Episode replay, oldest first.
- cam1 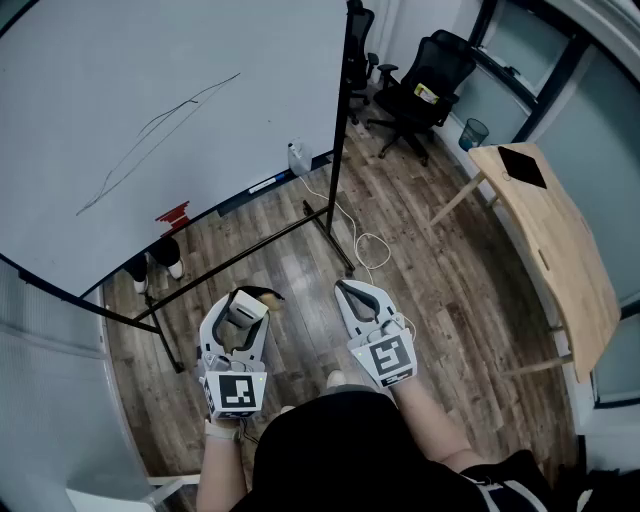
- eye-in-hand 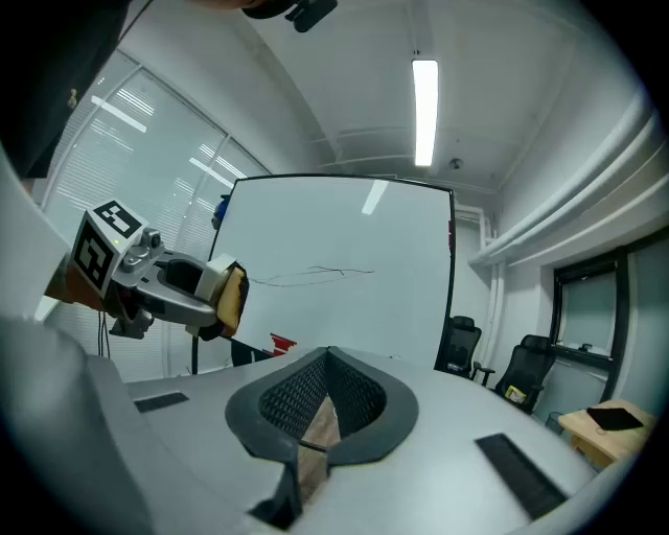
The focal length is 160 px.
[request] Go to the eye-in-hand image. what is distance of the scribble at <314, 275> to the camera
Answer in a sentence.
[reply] It's about 671 millimetres away.
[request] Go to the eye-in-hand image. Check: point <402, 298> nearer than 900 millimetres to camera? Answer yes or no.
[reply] Yes
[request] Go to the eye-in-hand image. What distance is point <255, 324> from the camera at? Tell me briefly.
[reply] 678 millimetres or so.
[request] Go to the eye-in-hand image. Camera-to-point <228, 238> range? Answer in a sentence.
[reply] It's roughly 764 millimetres from the lens.
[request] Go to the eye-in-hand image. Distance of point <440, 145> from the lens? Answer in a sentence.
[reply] Its depth is about 1649 millimetres.
